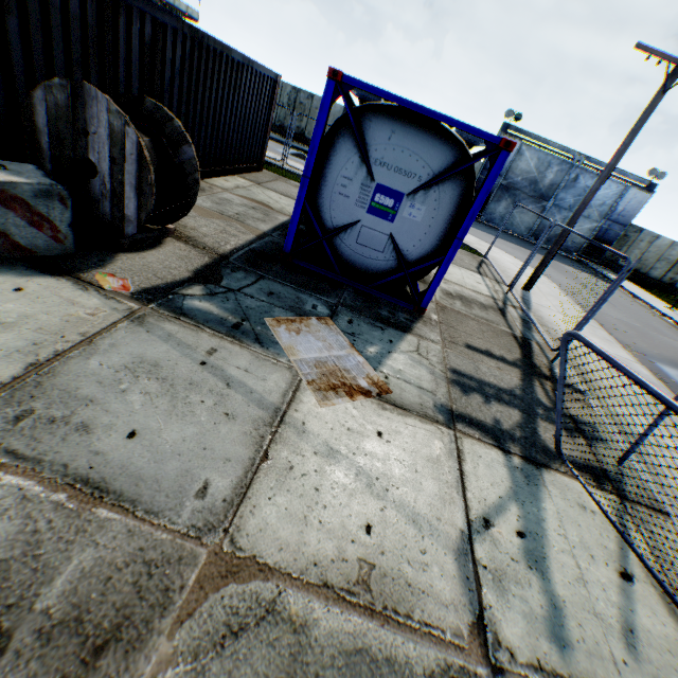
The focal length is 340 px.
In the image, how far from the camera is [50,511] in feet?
6.70

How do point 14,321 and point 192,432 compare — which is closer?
point 192,432

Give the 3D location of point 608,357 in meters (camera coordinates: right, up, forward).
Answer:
(2.19, -0.15, 2.75)

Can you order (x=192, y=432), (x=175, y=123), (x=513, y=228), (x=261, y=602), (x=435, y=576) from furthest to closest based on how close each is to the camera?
1. (x=513, y=228)
2. (x=175, y=123)
3. (x=192, y=432)
4. (x=435, y=576)
5. (x=261, y=602)

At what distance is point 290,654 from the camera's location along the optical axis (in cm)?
188

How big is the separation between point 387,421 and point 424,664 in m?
1.97

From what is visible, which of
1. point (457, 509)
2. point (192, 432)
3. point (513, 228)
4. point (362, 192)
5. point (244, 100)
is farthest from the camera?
point (513, 228)

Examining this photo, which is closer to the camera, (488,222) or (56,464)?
(56,464)

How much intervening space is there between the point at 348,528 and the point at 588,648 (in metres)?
1.90

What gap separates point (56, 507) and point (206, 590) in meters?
1.04

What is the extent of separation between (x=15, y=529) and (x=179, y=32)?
841 centimetres

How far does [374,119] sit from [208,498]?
18.4 ft

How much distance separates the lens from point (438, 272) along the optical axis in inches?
239

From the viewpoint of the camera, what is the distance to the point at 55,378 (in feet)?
9.12

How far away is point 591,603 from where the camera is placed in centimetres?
273

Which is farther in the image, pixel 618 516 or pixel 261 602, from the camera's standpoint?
pixel 618 516

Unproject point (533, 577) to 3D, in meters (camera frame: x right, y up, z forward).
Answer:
(1.57, -1.93, 2.74)

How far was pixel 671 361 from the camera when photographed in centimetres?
1062

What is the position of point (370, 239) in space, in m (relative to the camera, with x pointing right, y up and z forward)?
(0.56, 1.76, 6.04)

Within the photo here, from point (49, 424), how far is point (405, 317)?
5.03m

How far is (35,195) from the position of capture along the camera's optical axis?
3.68 metres

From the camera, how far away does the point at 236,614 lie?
6.35ft

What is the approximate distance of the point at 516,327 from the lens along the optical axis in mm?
7703
